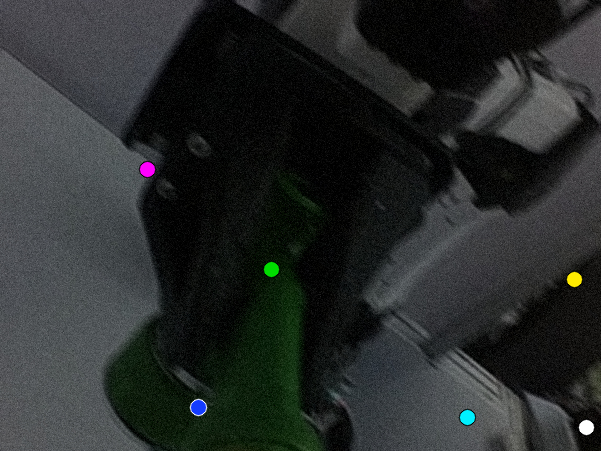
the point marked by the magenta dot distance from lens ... 79 cm.
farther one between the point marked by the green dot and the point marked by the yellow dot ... The point marked by the yellow dot.
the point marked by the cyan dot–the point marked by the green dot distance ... 90 cm.
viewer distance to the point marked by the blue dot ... 15 cm.
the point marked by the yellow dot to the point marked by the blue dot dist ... 141 cm.
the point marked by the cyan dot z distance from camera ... 93 cm.
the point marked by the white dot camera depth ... 170 cm.
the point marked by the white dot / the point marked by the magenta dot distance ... 164 cm.
